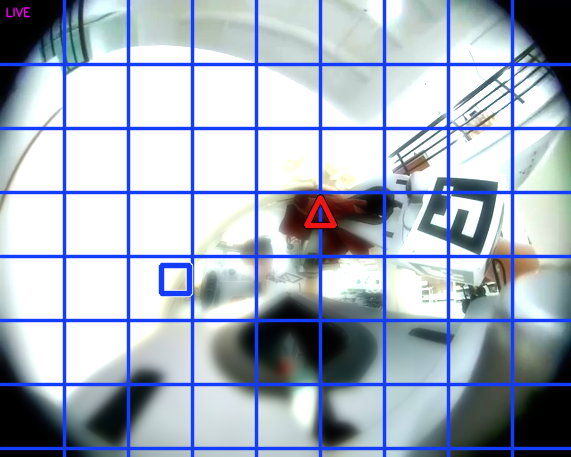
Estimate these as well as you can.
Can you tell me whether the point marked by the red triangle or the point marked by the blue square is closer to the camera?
the point marked by the blue square
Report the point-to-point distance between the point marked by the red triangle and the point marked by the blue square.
about 17.3 centimetres
